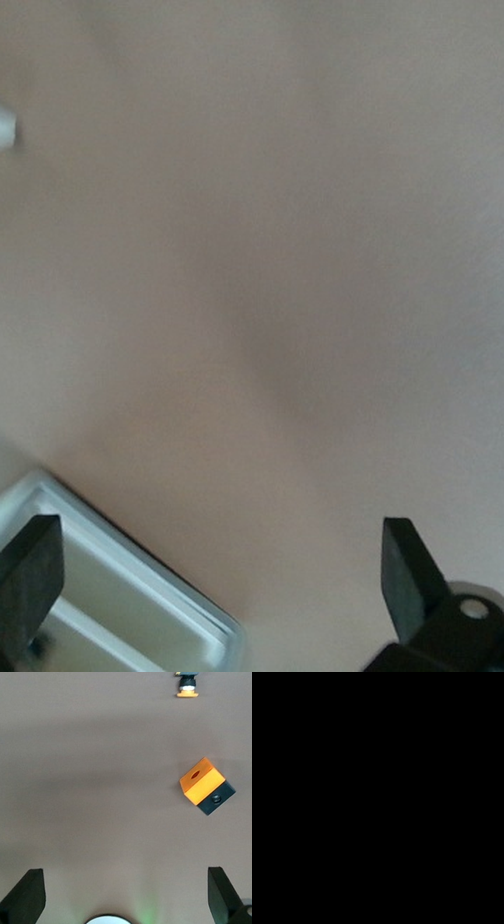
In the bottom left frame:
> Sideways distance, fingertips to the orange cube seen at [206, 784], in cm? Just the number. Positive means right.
12.5
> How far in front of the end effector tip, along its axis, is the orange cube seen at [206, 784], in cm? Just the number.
33.6
